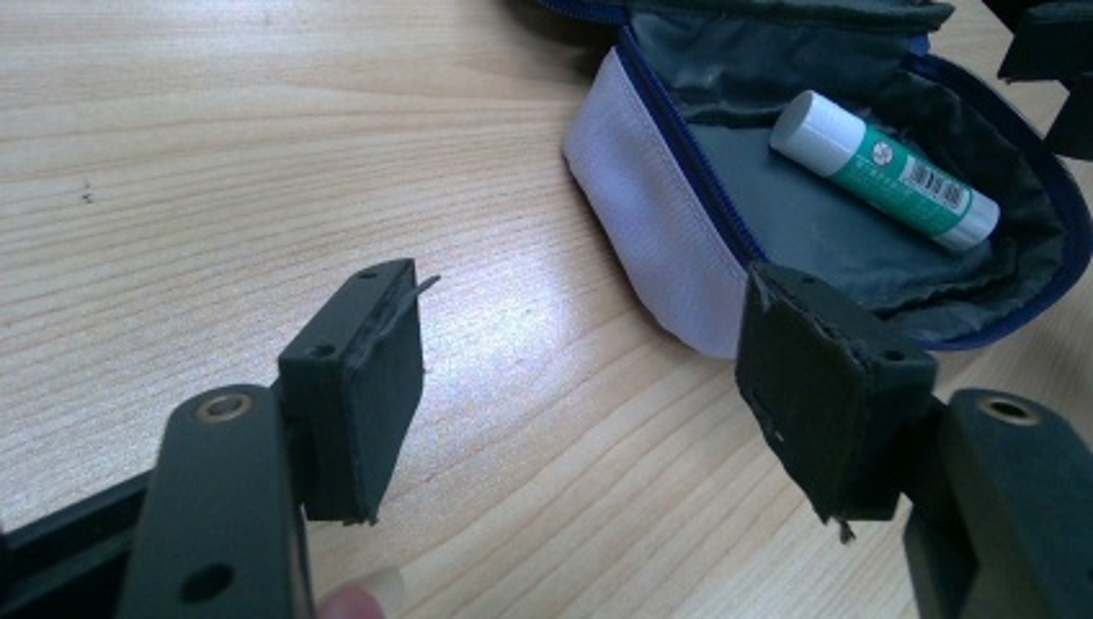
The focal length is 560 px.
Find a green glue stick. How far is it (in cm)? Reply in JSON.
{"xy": [821, 135], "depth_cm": 21.7}
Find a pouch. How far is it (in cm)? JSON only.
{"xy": [707, 205], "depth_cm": 14.5}
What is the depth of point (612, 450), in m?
0.151
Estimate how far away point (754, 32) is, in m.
0.223
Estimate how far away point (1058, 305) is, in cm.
27.8
